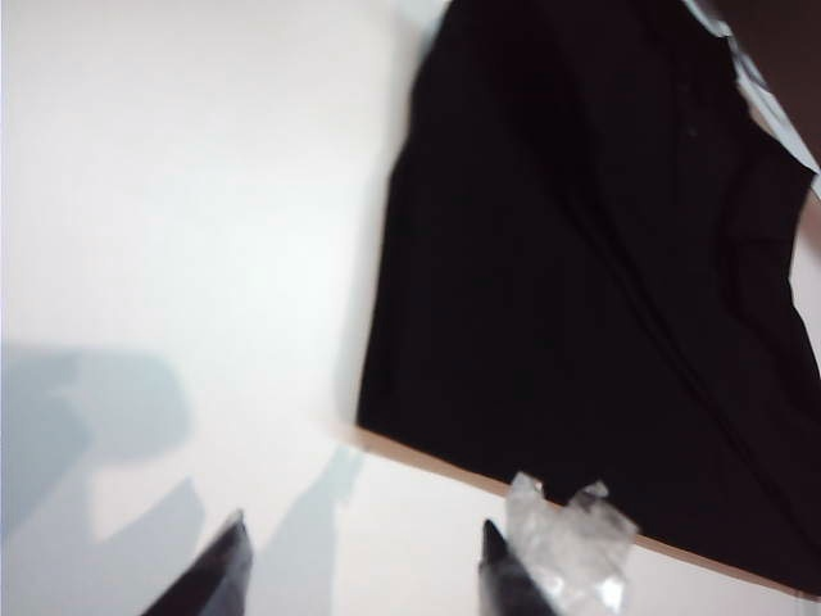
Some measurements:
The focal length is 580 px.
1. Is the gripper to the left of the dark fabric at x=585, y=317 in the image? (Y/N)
Y
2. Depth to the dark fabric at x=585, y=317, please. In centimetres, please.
30
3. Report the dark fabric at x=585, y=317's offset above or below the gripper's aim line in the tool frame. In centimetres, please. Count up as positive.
-7
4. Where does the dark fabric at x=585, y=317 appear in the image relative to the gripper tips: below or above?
above
